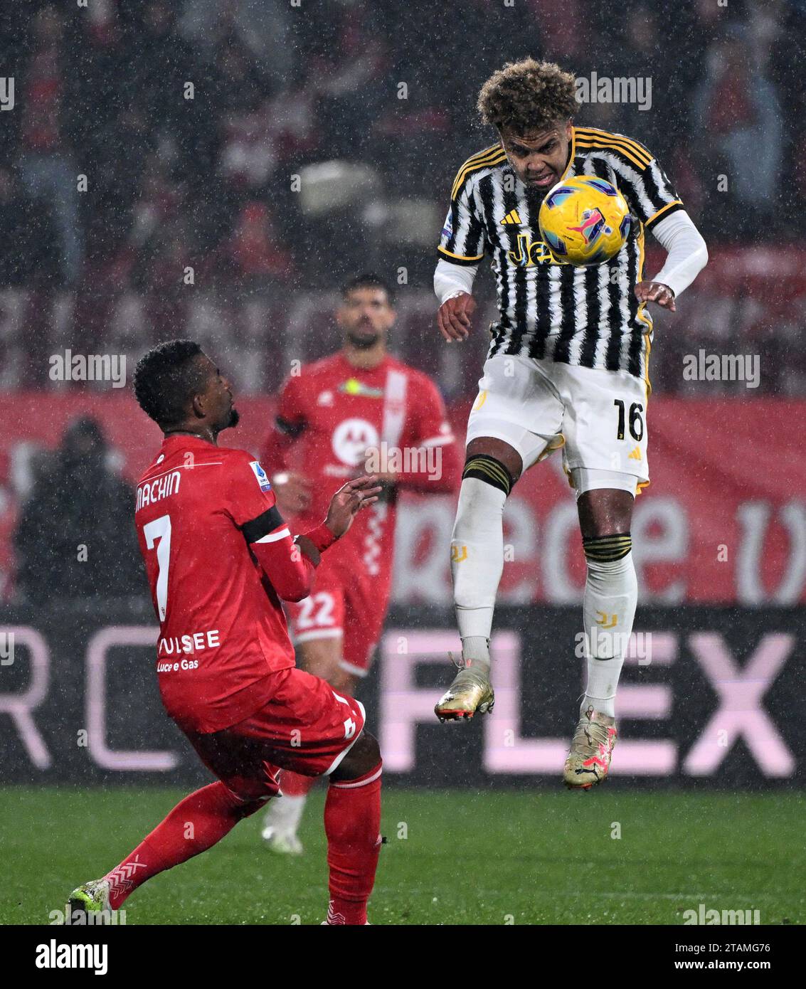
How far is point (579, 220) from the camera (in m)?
8.664
